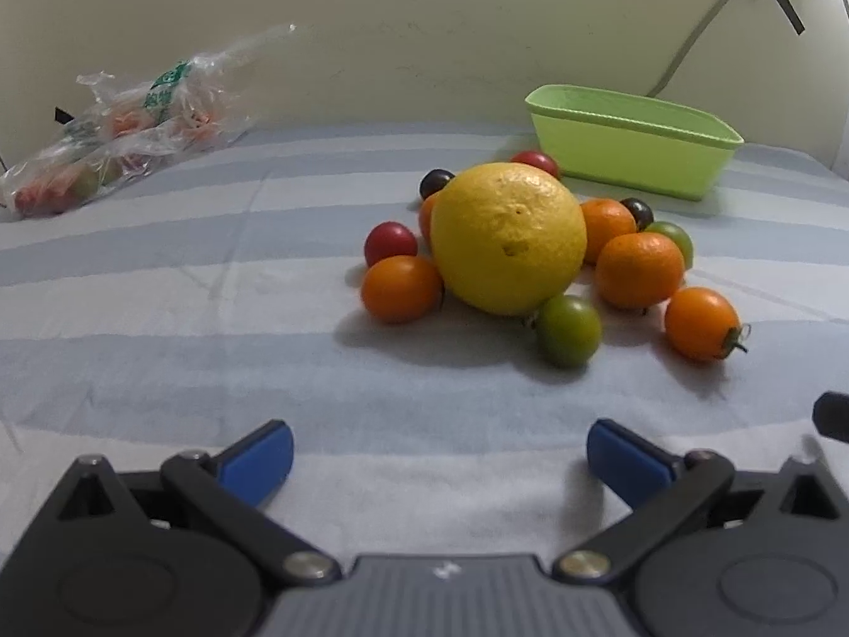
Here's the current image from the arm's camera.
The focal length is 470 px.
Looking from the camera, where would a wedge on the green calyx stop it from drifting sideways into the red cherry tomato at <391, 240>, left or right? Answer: left
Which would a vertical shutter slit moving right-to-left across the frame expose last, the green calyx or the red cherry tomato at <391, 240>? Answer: the red cherry tomato
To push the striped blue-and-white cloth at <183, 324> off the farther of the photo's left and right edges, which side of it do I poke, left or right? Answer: left
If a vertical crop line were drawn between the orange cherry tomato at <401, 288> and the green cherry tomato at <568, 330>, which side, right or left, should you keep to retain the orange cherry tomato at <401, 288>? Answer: left
